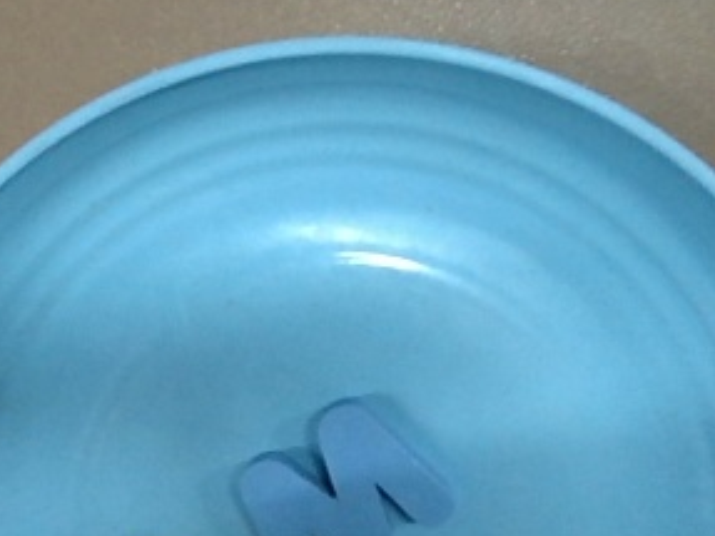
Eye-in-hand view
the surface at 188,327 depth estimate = 19.1 centimeters
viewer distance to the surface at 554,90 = 17.1 centimeters
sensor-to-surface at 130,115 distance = 17.3 centimeters
